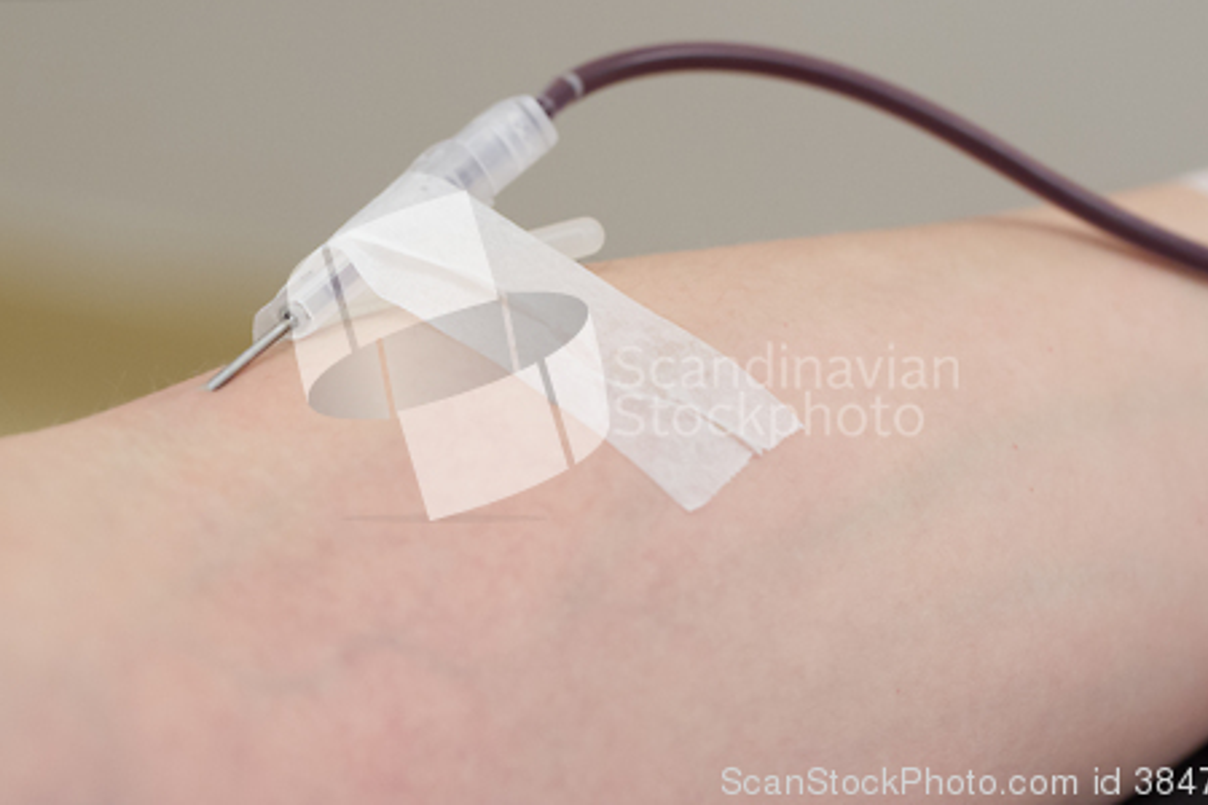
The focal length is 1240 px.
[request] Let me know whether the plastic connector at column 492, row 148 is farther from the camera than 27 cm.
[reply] no
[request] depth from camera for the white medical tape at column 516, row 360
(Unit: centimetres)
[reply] around 13.9 cm
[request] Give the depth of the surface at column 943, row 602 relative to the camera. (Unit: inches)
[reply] around 5.5 in
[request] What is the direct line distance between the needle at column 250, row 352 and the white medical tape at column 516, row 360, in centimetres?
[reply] around 3.1 cm
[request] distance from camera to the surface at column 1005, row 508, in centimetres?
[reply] around 14.9 cm
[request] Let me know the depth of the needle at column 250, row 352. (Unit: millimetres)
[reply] around 142 mm
